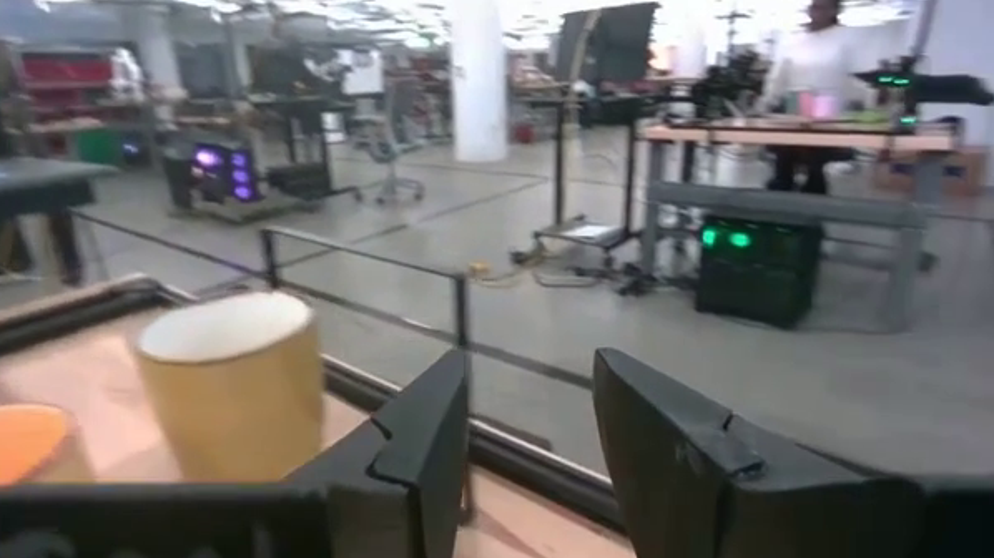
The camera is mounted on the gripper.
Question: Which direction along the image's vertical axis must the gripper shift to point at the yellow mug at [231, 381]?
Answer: down

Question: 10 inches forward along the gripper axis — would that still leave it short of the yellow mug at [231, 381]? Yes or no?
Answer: no

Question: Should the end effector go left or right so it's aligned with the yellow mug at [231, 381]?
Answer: left

